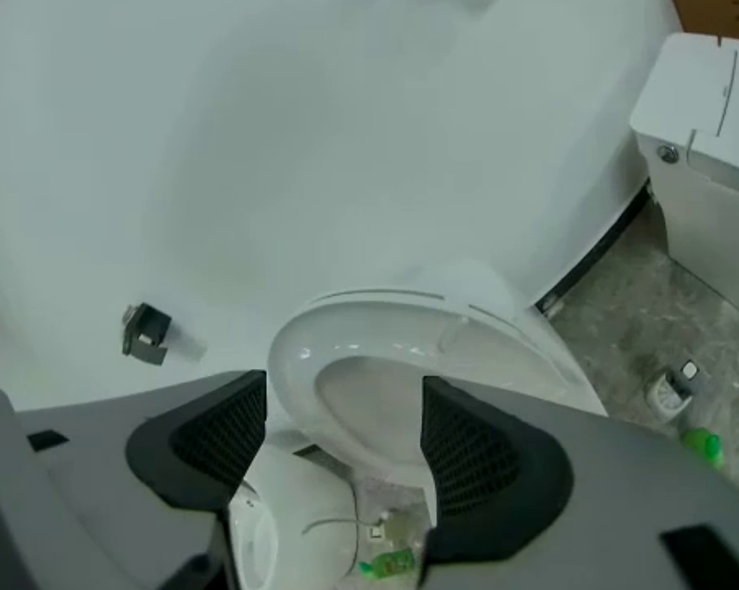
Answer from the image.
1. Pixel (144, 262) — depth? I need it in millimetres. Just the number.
481
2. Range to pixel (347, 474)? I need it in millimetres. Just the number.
1155
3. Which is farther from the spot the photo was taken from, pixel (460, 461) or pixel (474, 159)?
pixel (474, 159)
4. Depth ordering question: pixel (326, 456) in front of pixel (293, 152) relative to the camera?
no
